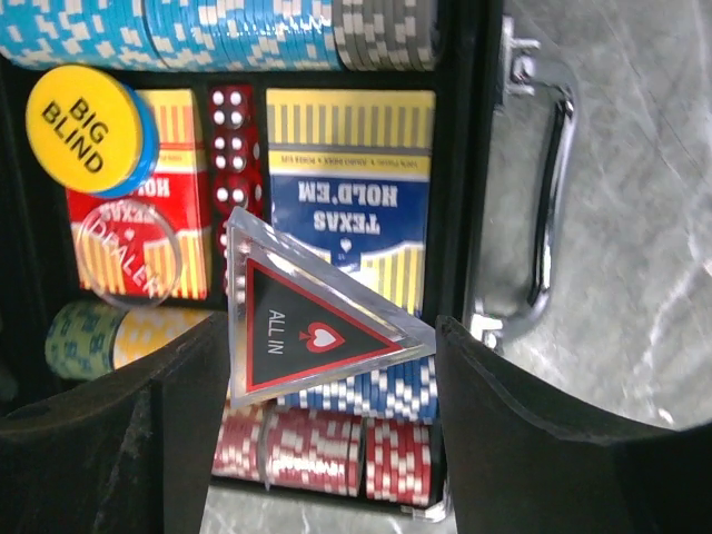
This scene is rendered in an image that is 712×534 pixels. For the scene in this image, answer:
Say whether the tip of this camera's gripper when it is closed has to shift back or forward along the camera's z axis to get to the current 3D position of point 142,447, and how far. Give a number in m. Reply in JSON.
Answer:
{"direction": "back", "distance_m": 0.066}

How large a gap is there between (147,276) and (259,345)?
99mm

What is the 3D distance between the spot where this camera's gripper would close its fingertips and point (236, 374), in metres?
0.034

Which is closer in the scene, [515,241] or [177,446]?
[177,446]

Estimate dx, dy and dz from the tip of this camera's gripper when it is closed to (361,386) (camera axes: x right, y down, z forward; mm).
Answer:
(9, 31, 50)

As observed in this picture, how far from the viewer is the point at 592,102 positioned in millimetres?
194

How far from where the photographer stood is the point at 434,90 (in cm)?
17.8

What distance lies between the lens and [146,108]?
19.6 centimetres

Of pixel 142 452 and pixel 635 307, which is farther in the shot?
pixel 635 307

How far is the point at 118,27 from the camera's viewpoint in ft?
0.564

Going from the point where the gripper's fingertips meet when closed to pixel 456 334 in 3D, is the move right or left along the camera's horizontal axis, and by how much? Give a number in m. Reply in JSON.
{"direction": "right", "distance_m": 0.033}

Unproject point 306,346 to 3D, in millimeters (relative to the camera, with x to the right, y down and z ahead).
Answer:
(-15, 24, 146)

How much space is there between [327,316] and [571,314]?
133 mm

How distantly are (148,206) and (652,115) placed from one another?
21.4 centimetres

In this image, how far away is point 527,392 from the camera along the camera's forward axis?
8.7 cm

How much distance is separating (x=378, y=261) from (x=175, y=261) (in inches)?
3.61

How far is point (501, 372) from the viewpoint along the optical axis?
0.317 ft

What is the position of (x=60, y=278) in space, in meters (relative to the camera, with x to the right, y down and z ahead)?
(-0.140, 0.006, 0.226)

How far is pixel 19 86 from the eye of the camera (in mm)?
197

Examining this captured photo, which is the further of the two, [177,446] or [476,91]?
[476,91]

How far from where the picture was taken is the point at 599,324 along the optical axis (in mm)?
221

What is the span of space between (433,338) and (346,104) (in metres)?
0.096

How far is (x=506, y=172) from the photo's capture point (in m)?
0.208

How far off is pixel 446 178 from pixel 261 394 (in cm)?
10.3

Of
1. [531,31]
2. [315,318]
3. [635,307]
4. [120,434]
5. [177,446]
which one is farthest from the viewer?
[635,307]

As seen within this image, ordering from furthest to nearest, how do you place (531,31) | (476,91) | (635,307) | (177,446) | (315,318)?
(635,307) → (531,31) → (476,91) → (315,318) → (177,446)

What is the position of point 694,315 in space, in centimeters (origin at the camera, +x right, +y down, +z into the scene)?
(14.9, 2.1, 21.2)
